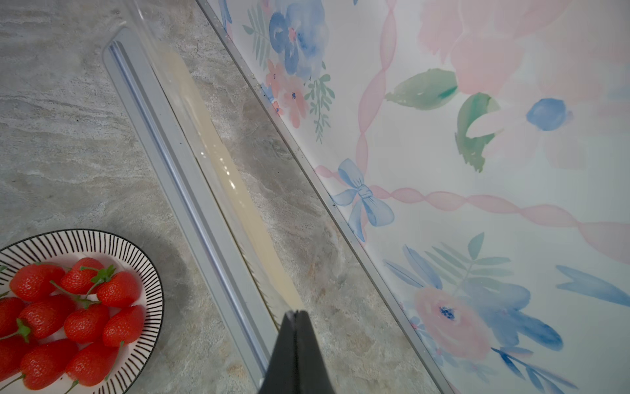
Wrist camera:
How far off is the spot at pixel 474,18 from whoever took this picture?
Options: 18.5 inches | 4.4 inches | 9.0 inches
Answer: 9.0 inches
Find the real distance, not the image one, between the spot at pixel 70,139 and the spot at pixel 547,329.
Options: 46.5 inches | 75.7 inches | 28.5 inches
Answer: 28.5 inches
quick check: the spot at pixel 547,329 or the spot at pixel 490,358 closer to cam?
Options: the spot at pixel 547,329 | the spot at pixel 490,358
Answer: the spot at pixel 547,329
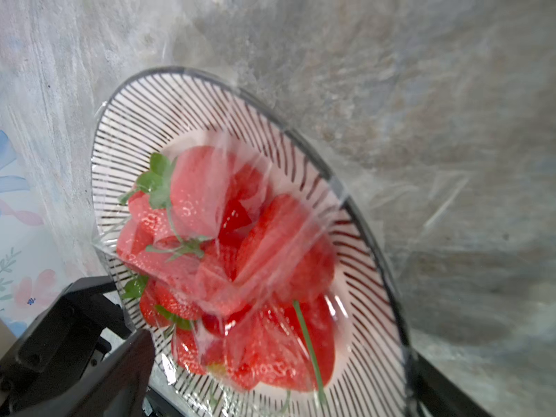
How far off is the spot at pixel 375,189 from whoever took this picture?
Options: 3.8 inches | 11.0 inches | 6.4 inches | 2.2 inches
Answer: 3.8 inches
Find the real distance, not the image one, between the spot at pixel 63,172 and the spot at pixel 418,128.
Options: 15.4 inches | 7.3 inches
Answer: 15.4 inches
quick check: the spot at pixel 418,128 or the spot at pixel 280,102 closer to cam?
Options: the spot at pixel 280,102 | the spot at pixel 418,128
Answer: the spot at pixel 418,128
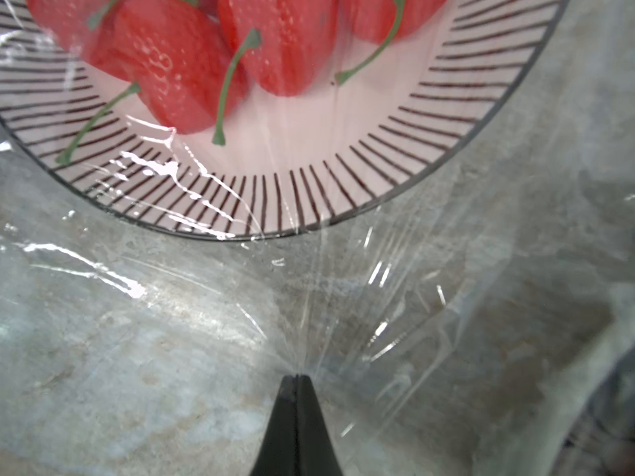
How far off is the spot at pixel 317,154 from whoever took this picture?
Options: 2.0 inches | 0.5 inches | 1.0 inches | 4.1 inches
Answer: 4.1 inches
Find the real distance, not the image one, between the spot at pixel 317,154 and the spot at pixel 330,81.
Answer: 1.0 inches
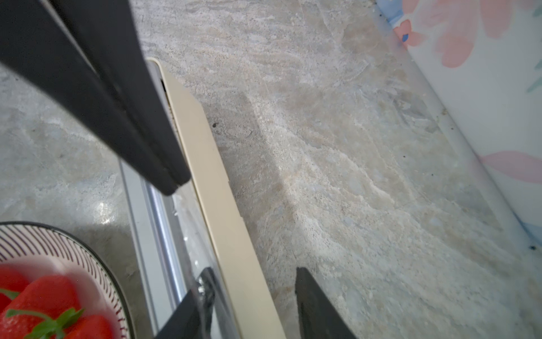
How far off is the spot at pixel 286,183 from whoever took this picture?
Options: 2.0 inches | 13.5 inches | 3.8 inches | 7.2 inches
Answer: 7.2 inches
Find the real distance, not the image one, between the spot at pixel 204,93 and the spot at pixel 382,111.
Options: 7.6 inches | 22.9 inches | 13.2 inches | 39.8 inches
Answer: 7.6 inches
